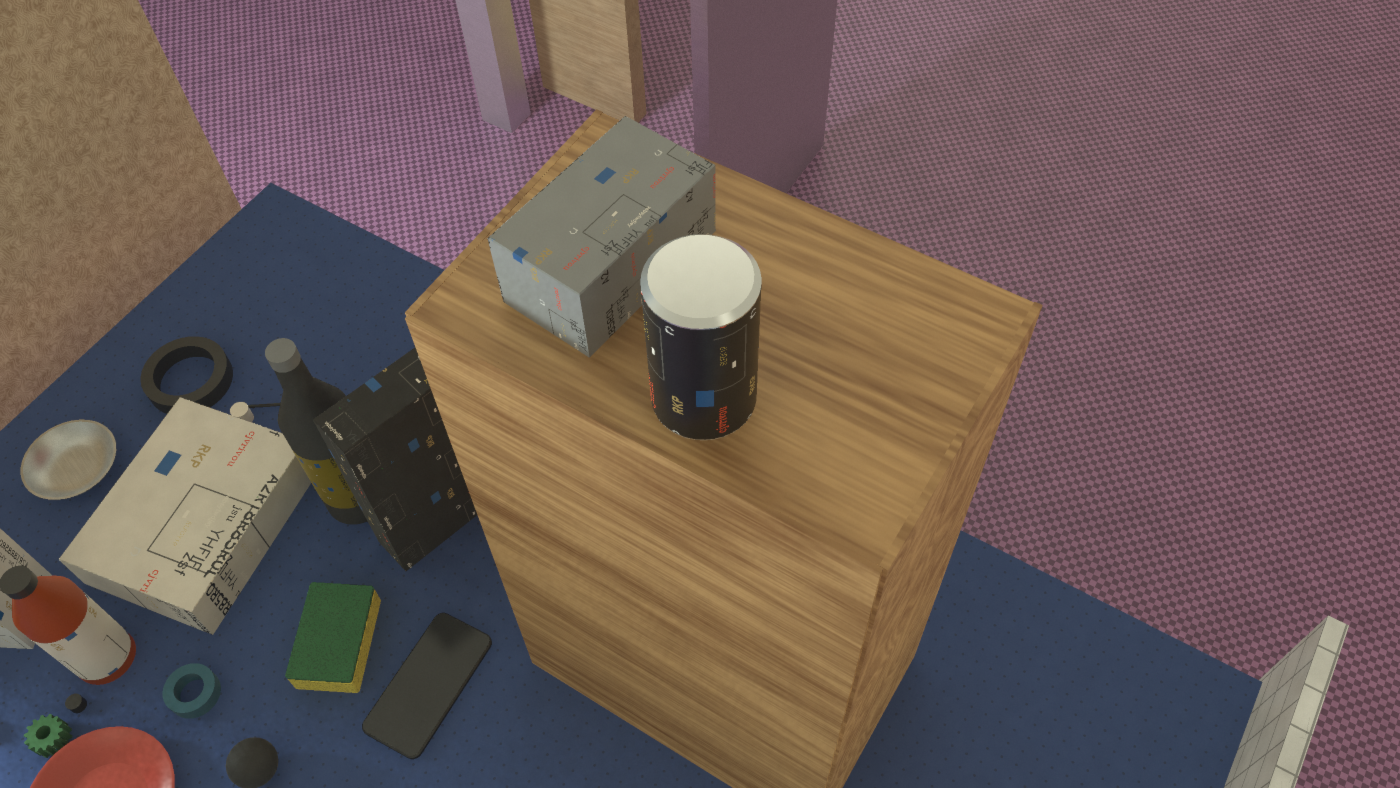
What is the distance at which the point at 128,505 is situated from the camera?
1351mm

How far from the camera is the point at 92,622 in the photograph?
123.2 cm

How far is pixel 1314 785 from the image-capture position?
205.1 cm

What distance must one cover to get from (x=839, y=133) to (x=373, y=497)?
198.2 centimetres

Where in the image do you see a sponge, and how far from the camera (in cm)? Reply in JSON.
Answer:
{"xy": [333, 637], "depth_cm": 128.9}

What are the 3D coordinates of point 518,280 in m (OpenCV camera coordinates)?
(-0.115, -0.072, 0.751)

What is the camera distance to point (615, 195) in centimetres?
75.4

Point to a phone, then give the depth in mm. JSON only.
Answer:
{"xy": [427, 685], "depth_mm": 1288}

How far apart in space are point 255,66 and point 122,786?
2320 millimetres

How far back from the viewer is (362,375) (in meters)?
1.52

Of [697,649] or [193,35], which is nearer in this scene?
[697,649]

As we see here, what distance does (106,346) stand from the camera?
1557mm

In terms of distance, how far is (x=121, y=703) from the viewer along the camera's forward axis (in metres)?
1.29

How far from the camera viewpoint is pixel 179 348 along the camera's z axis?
1525 mm

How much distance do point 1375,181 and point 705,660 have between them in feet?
8.35

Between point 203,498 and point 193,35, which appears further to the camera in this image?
point 193,35

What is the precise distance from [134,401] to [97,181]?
1.086ft

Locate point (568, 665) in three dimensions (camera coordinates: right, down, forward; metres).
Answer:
(-0.136, 0.281, 1.230)

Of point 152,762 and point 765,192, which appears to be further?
point 152,762
